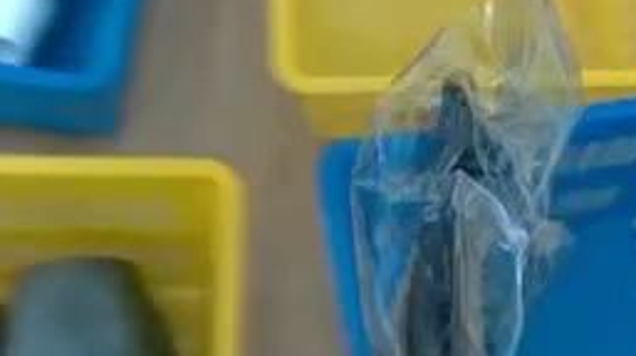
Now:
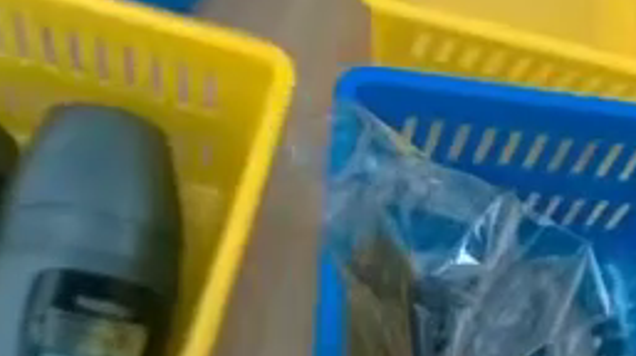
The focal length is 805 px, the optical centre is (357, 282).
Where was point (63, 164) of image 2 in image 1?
[44, 329]
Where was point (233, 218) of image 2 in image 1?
[220, 347]
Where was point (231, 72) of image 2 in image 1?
[177, 191]
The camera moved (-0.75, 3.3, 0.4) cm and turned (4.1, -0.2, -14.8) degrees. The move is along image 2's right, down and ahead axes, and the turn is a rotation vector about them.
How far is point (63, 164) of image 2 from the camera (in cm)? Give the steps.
In image 1: (44, 329)
Lens distortion: small
Corrected for the turn = (44, 329) rotated by (-4.1, 0.2, 14.8) degrees = (37, 305)
Shift in y = 305 − 164 = 141 px
Pixels from centre = 305 − 282 = 23 px
Depth = (focal length × move down − pixels from centre × move ahead) ÷ shift = (805 × 3.3 − 23 × 0.4) ÷ 141 = (2656.5 − 9.2) ÷ 141 = 2647.3 ÷ 141 = 18.8 cm
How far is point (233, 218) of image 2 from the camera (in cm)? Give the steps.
In image 1: (220, 347)
Lens distortion: small
Corrected for the turn = (220, 347) rotated by (-4.1, 0.2, 14.8) degrees = (202, 368)
Shift in y = 368 − 218 = 150 px
Pixels from centre = 368 − 282 = 86 px
Depth = (focal length × move down − pixels from centre × move ahead) ÷ shift = (805 × 3.3 − 86 × 0.4) ÷ 150 = (2656.5 − 34.4) ÷ 150 = 2622.1 ÷ 150 = 17.5 cm
